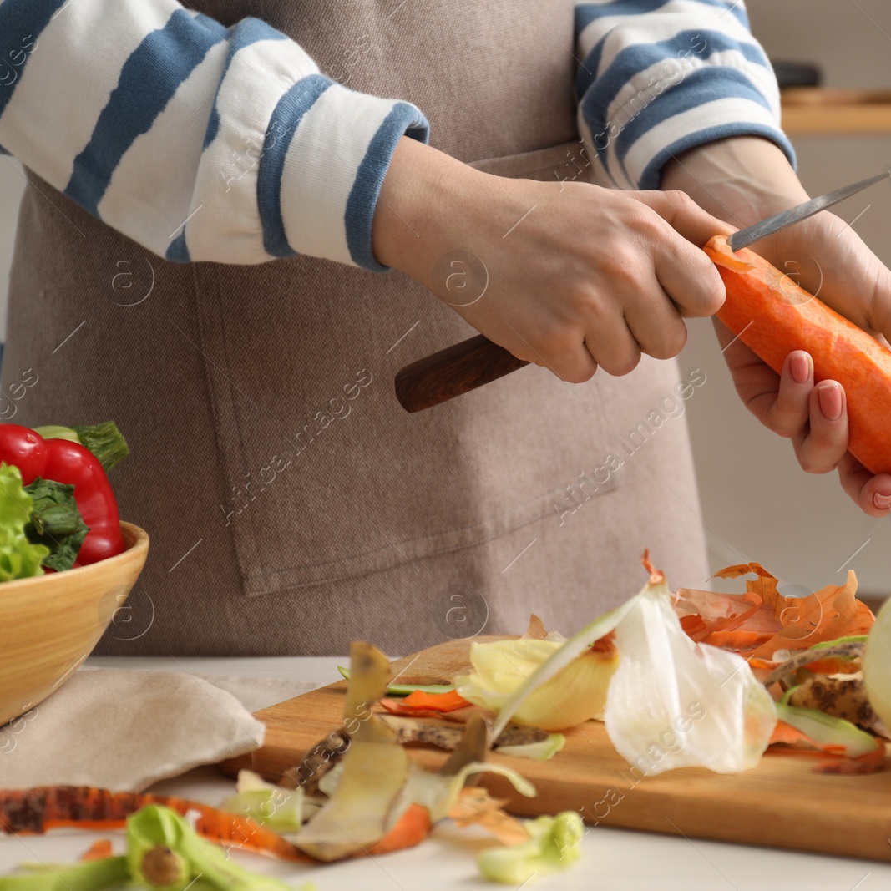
the sweater cuff near <330, 169> depth value: 676 millimetres.
measured distance the sweater cuff near <330, 169> to the wooden cutting board near <807, 799>: 322 millimetres.
